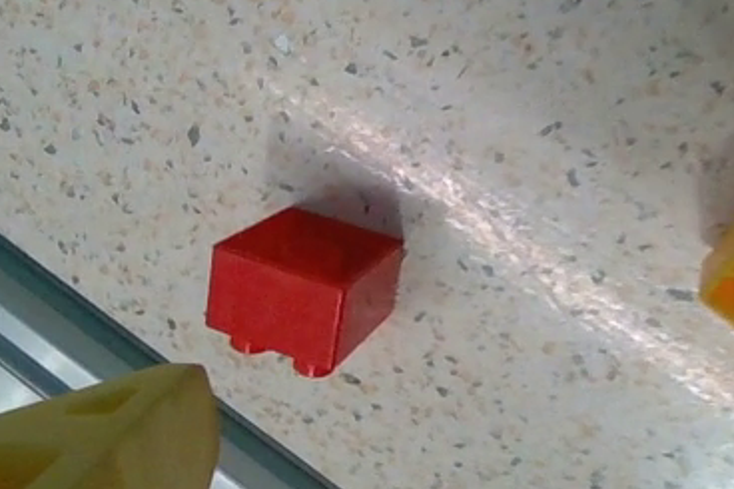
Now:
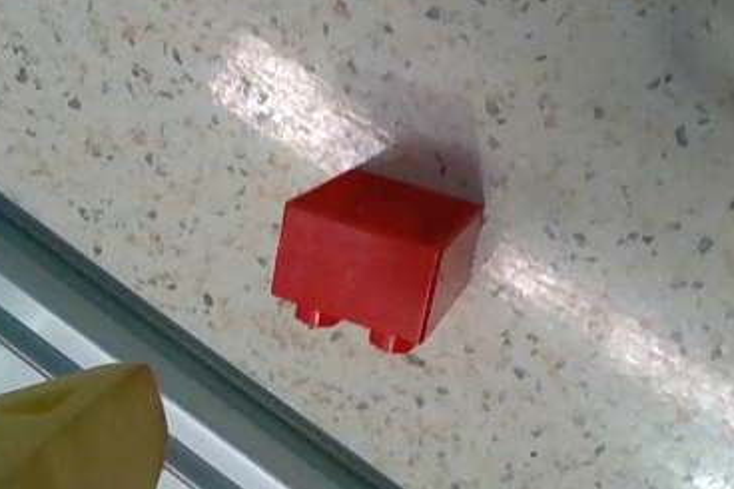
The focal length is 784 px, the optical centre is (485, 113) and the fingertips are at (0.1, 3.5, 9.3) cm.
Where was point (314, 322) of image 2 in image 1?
[246, 350]
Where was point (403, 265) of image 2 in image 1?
[316, 301]
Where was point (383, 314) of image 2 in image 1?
[301, 345]
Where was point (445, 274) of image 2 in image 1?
[356, 308]
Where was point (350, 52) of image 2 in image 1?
[282, 103]
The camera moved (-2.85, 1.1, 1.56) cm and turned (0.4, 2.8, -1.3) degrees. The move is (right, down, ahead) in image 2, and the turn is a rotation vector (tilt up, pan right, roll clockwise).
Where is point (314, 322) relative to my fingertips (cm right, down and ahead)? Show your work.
In image 1: (246, 350)
Lens distortion: small
Without the rotation = (246, 350) rotated by (-0.4, -2.8, 1.3) degrees = (197, 354)
Disparity in x = 197 - 314 = -117 px
Pixels from centre = 197 - 485 = -288 px
Depth = (focal length × move right - pixels from centre × move ahead) / disparity = (784 × (-2.85) - (-288) × 1.56) / (-117) = (-2234.4 - (-449.28)) / (-117) = -1785.12 / (-117) = 15.3 cm
Right of the camera = (x - centre x) × depth / focal length = (314 - 485) × 15.3 / 784 = -3.3 cm
Down from the camera = (y - centre y) × depth / focal length = (322 - 113) × 15.3 / 784 = 4.1 cm
Offset = (right, down, depth) - fingertips = (-3.3, 4.1, 15.3) - (0.1, 3.5, 9.3) = (-3.4, 0.6, 6.0) cm
If I closed now, would that point be between the fingertips? no
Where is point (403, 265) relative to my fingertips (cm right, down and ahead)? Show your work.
In image 1: (316, 301)
Lens distortion: small
Without the rotation = (316, 301) rotated by (-0.4, -2.8, 1.3) degrees = (271, 305)
Disparity in x = 271 - 403 = -132 px
Pixels from centre = 271 - 485 = -214 px
Depth = (focal length × move right - pixels from centre × move ahead) / disparity = (784 × (-2.85) - (-214) × 1.56) / (-132) = (-2234.4 - (-333.84)) / (-132) = -1900.56 / (-132) = 14.4 cm
Right of the camera = (x - centre x) × depth / focal length = (403 - 485) × 14.4 / 784 = -1.5 cm
Down from the camera = (y - centre y) × depth / focal length = (265 - 113) × 14.4 / 784 = 2.8 cm
Offset = (right, down, depth) - fingertips = (-1.5, 2.8, 14.4) - (0.1, 3.5, 9.3) = (-1.6, -0.7, 5.1) cm
If I closed now, would that point be between the fingertips? no
